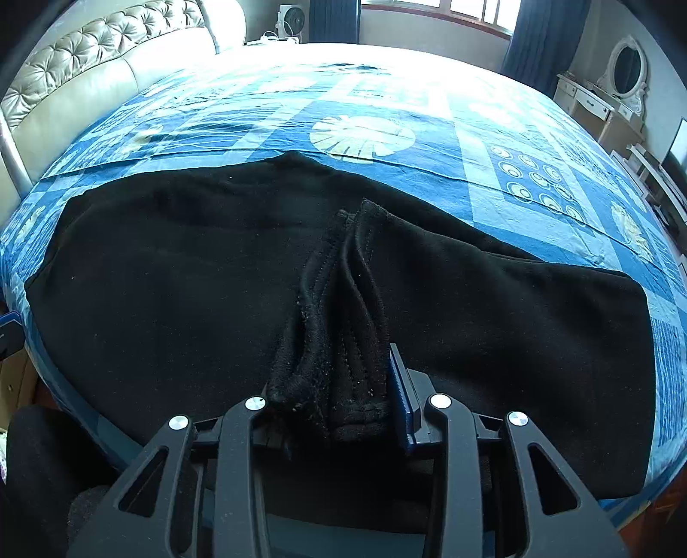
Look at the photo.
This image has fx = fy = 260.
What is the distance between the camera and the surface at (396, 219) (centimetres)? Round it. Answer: 15 cm
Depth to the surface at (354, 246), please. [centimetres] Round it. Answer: 13 cm
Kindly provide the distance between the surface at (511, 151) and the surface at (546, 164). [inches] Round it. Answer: 3 in
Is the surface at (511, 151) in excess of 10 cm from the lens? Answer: yes
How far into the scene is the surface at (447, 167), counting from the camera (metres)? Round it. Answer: 0.24 m
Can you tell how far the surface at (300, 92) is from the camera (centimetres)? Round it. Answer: 36 cm
